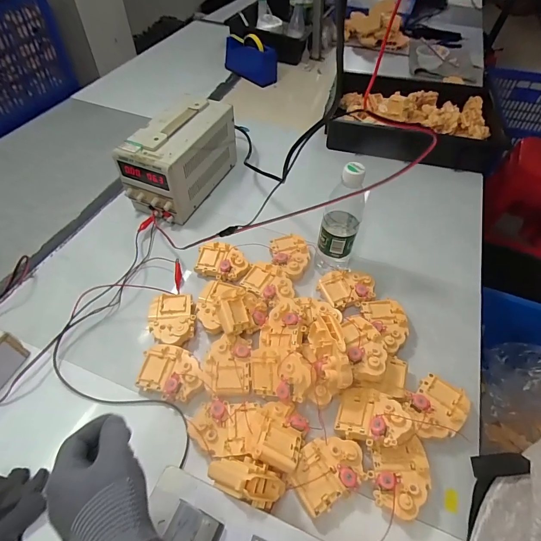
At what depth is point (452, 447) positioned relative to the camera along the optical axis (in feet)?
1.551

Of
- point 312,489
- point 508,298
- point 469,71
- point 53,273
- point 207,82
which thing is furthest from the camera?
point 207,82

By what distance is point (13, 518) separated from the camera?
404 millimetres

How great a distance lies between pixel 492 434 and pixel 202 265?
2.249 feet

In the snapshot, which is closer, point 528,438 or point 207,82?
point 528,438

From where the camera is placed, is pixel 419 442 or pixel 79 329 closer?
pixel 419 442

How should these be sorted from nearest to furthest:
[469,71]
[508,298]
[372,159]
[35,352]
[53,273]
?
1. [35,352]
2. [53,273]
3. [508,298]
4. [372,159]
5. [469,71]

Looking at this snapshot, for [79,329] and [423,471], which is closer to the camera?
[423,471]

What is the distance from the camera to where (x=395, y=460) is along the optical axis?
1.449 ft

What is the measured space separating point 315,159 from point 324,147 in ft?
0.151

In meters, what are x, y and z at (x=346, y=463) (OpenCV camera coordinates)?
(0.096, 0.244, 0.435)

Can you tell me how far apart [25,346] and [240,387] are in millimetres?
353

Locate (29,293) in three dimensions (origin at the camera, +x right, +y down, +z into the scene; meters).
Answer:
(-0.435, 0.042, 0.620)

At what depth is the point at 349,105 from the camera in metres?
1.007

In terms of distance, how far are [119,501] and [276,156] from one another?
87.9cm

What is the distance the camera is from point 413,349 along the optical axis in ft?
1.862

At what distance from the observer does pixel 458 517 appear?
1.394ft

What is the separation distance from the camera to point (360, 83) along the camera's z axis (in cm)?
101.4

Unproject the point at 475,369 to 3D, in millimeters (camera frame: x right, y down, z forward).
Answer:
(332, 160, 555)

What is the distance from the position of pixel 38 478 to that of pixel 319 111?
3.991ft

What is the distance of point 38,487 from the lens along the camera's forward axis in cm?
42.4

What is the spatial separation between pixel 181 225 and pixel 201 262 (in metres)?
0.136

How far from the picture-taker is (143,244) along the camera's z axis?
2.330ft
